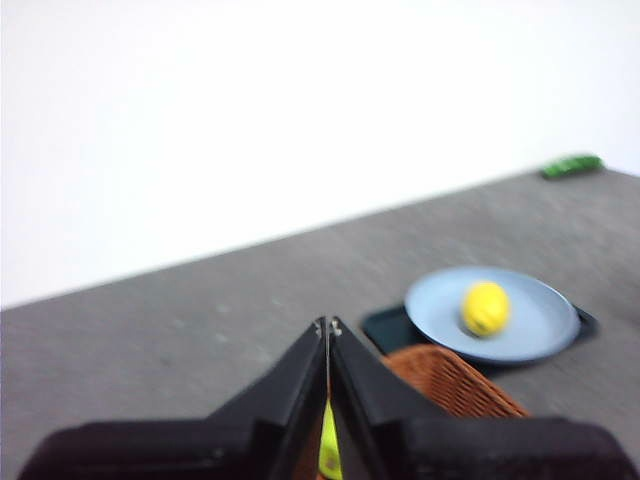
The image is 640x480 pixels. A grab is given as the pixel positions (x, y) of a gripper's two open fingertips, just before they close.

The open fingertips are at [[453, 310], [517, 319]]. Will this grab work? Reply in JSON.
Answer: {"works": true}

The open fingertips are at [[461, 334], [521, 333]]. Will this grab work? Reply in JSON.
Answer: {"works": false, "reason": "slips"}

